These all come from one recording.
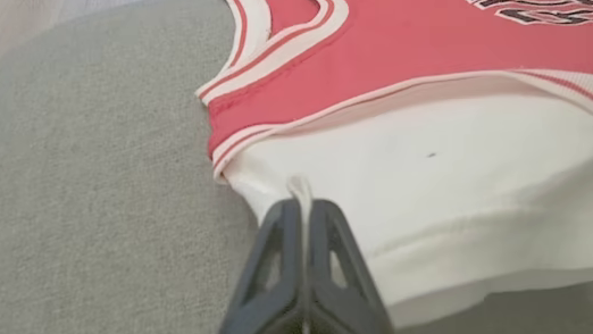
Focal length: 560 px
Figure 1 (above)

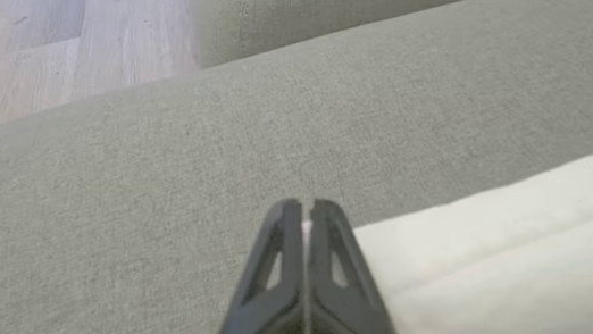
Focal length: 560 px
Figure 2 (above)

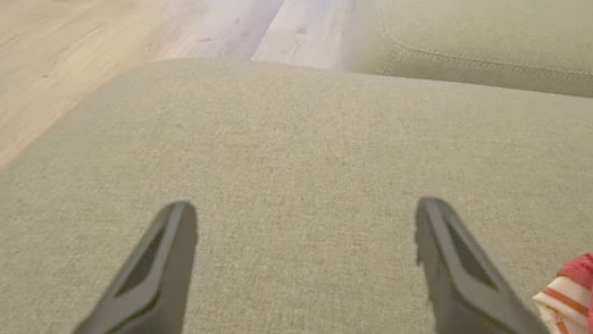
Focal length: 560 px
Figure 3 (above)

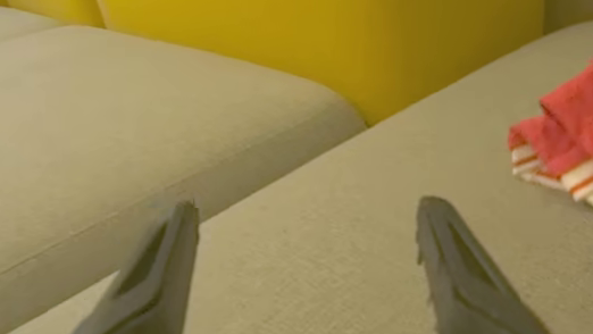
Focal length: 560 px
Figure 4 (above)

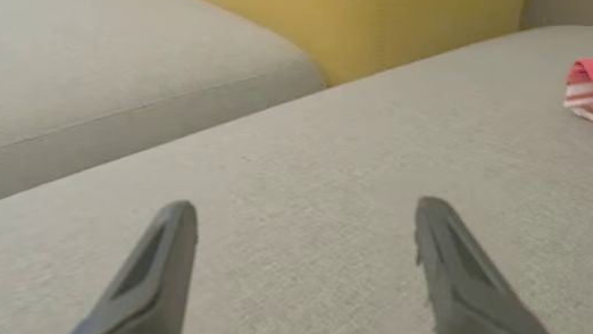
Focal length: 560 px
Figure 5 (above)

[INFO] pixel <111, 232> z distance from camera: 0.30 m
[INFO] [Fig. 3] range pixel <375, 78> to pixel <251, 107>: 0.13 m
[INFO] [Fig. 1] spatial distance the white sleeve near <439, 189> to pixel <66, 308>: 0.16 m
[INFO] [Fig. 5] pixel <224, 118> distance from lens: 0.62 m
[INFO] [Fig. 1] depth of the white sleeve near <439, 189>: 0.15 m
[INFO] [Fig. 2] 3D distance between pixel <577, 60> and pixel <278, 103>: 0.16 m
